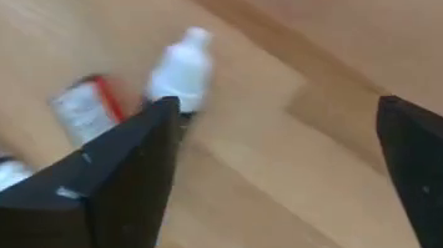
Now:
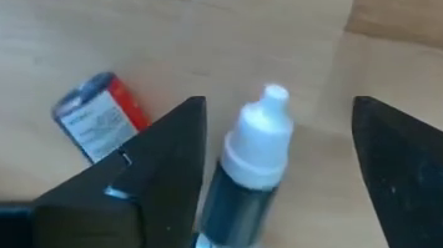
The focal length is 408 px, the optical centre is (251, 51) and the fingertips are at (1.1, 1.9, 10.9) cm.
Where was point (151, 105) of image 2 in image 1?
[129, 102]
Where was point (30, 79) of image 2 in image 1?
[52, 57]
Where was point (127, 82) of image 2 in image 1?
[116, 83]
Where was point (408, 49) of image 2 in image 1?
[326, 141]
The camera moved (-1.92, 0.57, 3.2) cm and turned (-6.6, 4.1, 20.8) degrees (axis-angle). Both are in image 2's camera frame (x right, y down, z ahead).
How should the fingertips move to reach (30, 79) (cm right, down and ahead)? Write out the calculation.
Match in image 1: (52, 57)
Lens distortion: small
Corrected for the turn = (52, 57) rotated by (6.6, -4.1, -20.8) degrees = (24, 88)
Shift in y = 88 − 79 = 9 px, too small to triangulate
Depth ≈ 11.9 cm
Right of the camera = (x − centre x) × depth / focal length = (30 − 251) × 11.9 / 408 = -6.4 cm
Down from the camera = (y − centre y) × depth / focal length = (79 − 51) × 11.9 / 408 = 0.8 cm
From the fingertips = (right, down, depth) − fingertips = (-6.4, 0.8, 11.9) − (1.1, 1.9, 10.9) = (-7.5, -1.1, 1.0) cm
Between the fingers? no
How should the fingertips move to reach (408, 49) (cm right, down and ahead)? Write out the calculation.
Match in image 1: (326, 141)
Lens distortion: small
Corrected for the turn = (326, 141) rotated by (6.6, -4.1, -20.8) degrees = (314, 67)
Shift in x = 314 − 408 = -94 px
Pixels from centre = 314 − 251 = 63 px
Depth = (focal length × move right − pixels from centre × move ahead) / shift = (408 × (-1.92) − 63 × 3.2) / (-94) = (-783.36 − 201.6) / (-94) = -984.96 / (-94) = 10.5 cm
Right of the camera = (x − centre x) × depth / focal length = (408 − 251) × 10.5 / 408 = 4.0 cm
Down from the camera = (y − centre y) × depth / focal length = (49 − 51) × 10.5 / 408 = -0.1 cm
From the fingertips = (right, down, depth) − fingertips = (4.0, -0.1, 10.5) − (1.1, 1.9, 10.9) = (2.9, -2.0, -0.4) cm
Between the fingers? no
